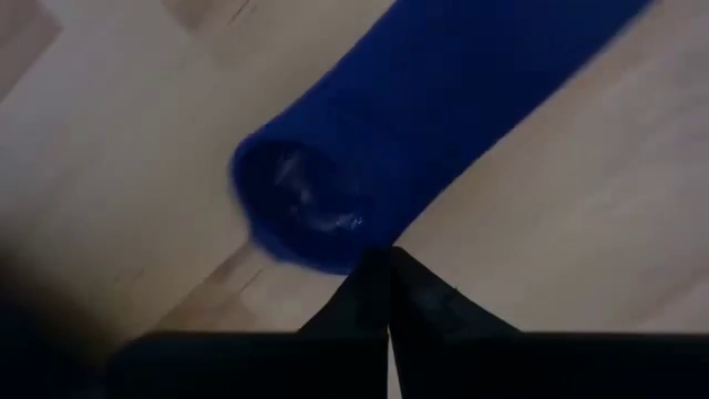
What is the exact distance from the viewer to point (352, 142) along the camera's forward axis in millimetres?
127

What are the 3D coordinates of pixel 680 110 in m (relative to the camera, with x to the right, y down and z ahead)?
(0.118, -0.034, 0.130)

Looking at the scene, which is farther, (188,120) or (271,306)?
(271,306)

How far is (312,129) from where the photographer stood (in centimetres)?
12.5

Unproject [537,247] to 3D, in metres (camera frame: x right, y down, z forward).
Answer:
(0.072, 0.018, 0.143)

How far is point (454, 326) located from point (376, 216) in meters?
0.076

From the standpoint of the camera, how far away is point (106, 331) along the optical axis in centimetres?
14.7

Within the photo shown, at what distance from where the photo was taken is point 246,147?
0.128m

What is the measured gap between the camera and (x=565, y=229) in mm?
141

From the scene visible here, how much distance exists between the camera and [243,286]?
0.144m

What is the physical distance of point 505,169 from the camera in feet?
0.438

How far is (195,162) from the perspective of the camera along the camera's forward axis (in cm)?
13.0

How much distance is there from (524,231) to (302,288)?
0.091m

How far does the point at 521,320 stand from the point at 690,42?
0.389 feet

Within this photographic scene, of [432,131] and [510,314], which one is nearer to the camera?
[432,131]

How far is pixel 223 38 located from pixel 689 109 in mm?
168

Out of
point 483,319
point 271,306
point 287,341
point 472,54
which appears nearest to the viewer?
point 287,341

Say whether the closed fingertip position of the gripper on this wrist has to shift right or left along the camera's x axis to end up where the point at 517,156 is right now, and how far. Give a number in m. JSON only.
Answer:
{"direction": "right", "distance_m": 0.050}

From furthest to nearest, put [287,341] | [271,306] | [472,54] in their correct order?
[271,306]
[472,54]
[287,341]

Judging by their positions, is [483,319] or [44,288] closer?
[483,319]

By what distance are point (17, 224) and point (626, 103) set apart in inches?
9.07

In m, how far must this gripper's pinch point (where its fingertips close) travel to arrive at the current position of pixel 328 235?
0.034

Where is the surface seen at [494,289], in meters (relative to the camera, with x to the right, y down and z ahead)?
(0.057, 0.036, 0.147)

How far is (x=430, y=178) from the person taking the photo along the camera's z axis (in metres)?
0.133

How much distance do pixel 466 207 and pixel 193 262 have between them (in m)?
0.108

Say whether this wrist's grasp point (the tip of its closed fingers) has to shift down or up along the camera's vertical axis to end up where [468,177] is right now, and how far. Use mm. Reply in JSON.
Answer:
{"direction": "up", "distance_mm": 28}

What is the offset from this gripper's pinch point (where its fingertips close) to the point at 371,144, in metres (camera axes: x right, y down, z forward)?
(-0.005, -0.040, 0.018)
